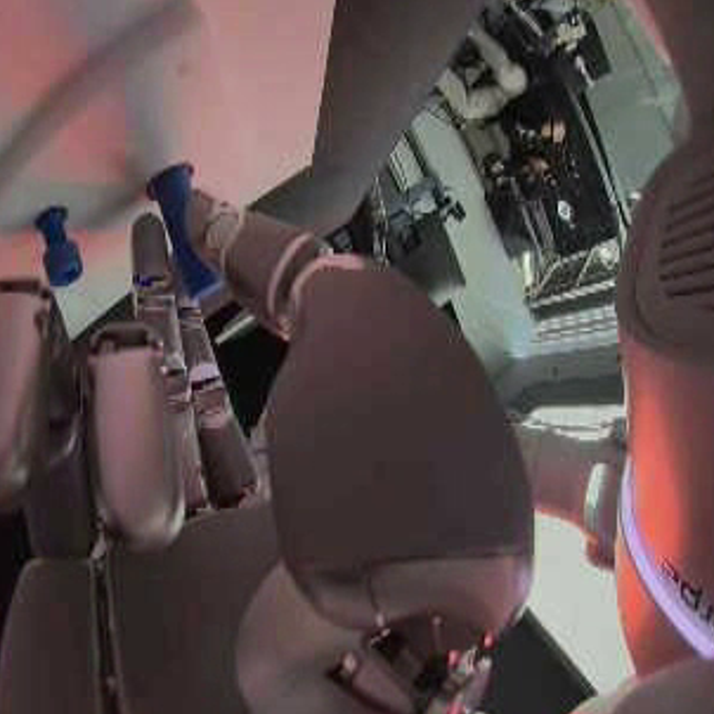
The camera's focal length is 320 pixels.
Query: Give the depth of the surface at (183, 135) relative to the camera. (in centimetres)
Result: 9.0 centimetres
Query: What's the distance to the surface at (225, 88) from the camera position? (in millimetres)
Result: 88 millimetres
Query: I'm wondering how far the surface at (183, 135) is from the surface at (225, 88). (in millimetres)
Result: 21 millimetres
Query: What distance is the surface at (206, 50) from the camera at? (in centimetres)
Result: 6.8 centimetres
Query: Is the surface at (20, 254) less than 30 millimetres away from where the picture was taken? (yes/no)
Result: No
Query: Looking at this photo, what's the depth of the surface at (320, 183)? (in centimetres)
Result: 27.6 centimetres
